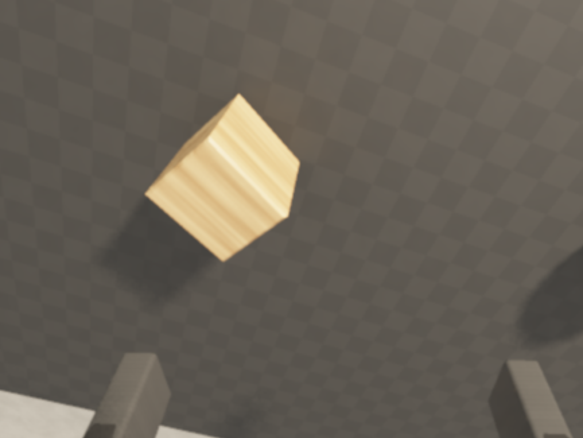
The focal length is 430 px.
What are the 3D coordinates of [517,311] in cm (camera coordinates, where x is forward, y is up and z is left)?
(18.7, -4.3, -10.5)

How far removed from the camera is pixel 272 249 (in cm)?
18.4

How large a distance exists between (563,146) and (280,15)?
0.347 ft

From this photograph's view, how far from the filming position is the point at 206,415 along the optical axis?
25.5 cm

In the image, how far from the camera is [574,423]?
226 mm

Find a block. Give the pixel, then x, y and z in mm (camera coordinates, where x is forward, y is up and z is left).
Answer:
(228, 181), at (123, 10, 18)

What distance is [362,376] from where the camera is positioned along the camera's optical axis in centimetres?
22.2

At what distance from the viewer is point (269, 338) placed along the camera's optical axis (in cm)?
21.3

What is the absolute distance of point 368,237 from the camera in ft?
0.57

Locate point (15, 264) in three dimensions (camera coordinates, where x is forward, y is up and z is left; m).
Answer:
(0.203, -0.022, 0.125)

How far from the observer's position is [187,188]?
4.94 inches

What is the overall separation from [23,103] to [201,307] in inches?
4.20

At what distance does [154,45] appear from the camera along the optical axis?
0.15 metres
